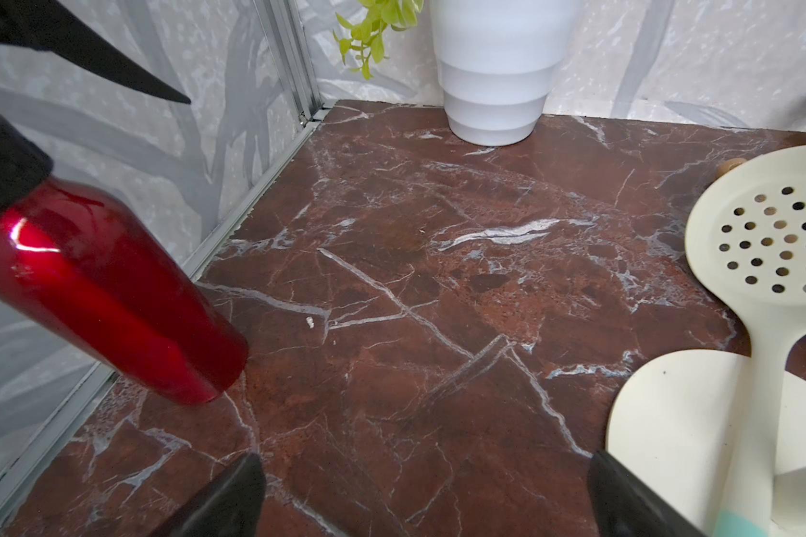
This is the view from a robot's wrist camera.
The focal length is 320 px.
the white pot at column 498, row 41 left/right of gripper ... Right
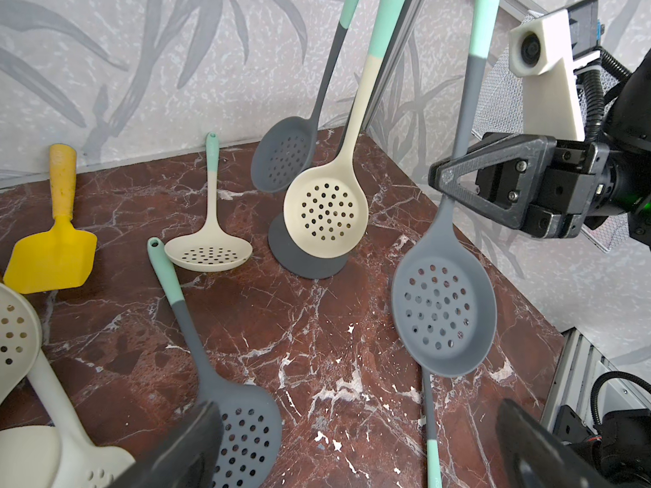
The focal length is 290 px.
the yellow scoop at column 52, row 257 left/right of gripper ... Left
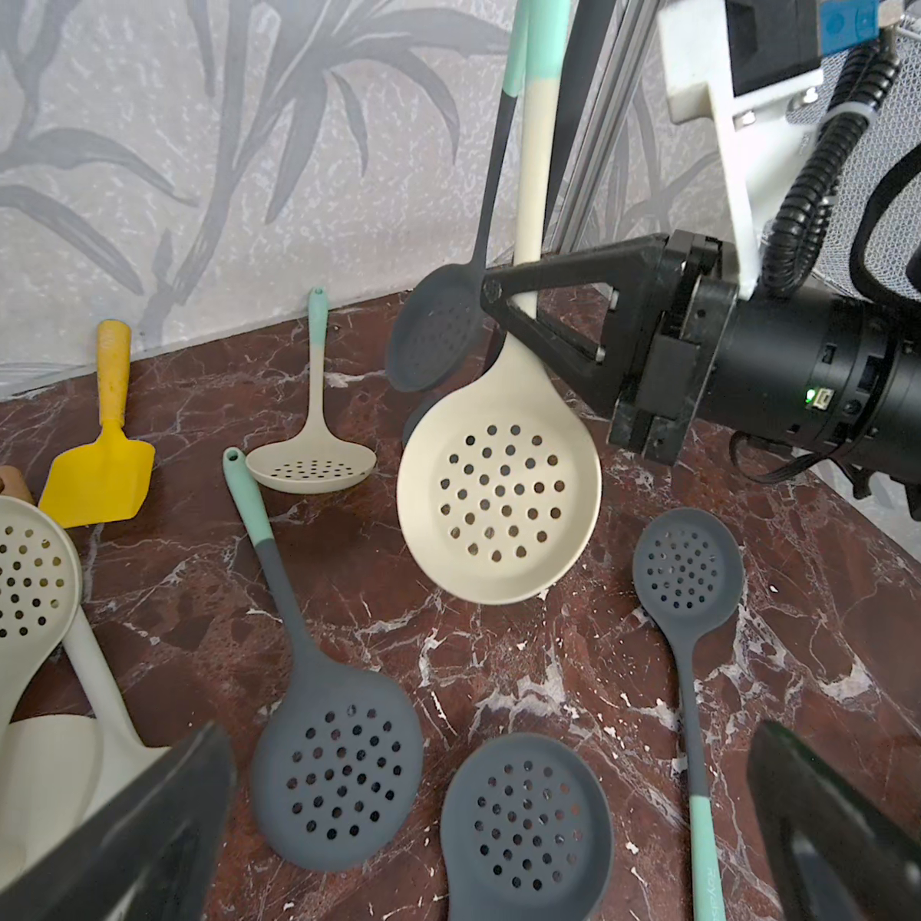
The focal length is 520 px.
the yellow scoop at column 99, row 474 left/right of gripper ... Left
